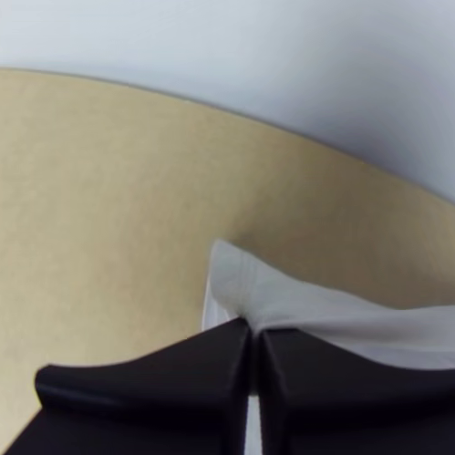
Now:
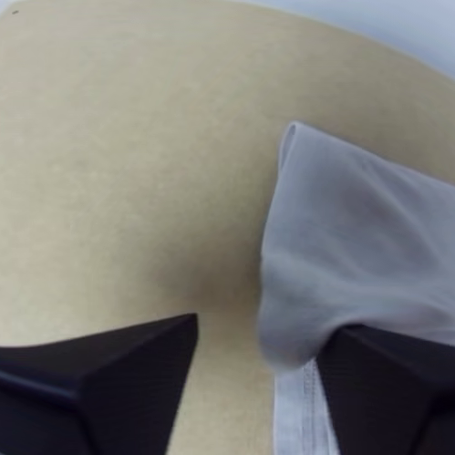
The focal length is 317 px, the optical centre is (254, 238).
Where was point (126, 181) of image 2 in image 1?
hidden
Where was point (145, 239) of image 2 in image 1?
hidden
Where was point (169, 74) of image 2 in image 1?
[93, 237]
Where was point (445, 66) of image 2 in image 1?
[427, 174]
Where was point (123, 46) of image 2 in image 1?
[49, 183]
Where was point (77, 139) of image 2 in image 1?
[8, 318]
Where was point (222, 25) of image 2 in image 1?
[162, 150]
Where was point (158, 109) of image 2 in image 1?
[80, 292]
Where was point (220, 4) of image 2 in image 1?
[167, 107]
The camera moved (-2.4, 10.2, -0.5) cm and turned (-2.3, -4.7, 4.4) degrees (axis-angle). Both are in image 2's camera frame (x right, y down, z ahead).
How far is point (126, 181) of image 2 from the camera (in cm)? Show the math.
In image 1: hidden, so can't triangulate
Depth by eye ≈ 14.4 cm
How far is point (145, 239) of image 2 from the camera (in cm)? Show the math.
In image 1: hidden, so can't triangulate
Depth by eye ≈ 13.7 cm
